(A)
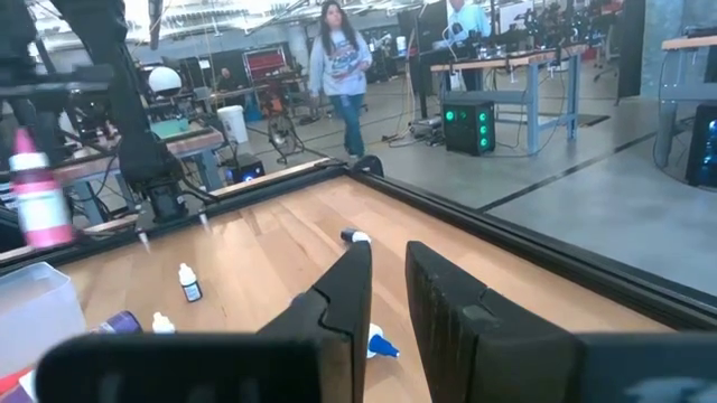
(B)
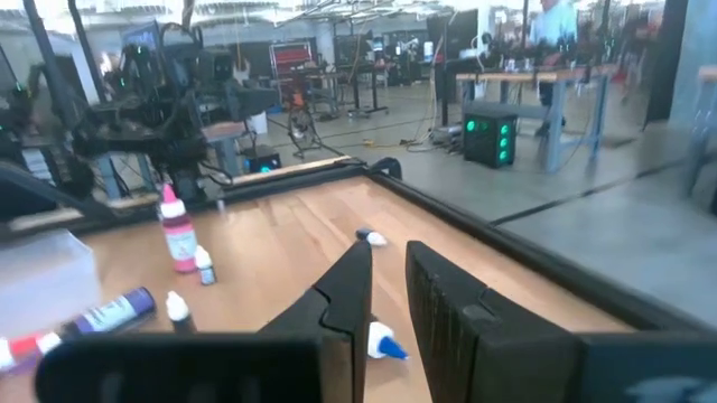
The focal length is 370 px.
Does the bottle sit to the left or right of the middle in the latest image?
left
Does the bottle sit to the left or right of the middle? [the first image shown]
left
